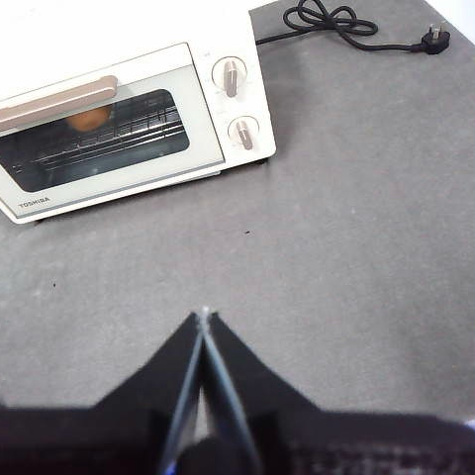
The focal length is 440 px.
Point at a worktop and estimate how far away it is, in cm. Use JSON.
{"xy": [357, 246], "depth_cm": 47.7}
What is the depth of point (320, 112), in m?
0.625
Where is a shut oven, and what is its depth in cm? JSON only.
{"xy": [109, 128], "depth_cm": 50.7}
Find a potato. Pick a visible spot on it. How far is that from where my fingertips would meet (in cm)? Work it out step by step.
Where the fingertips would meet: at (206, 322), depth ≈ 13.4 cm
Potato: at (88, 120), depth ≈ 49.6 cm
Forward = object depth - fingertip depth = 49.6 - 13.4 = 36.2 cm
Right of the fingertips ≈ -13.1 cm
Down from the fingertips ≈ -15.4 cm
Straight-line distance = sqrt(forward^2 + right^2 + down^2) = sqrt(36.2^2 + (-13.1)^2 + (-15.4)^2) = 41.5 cm
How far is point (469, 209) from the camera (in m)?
0.469
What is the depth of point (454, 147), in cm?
52.3
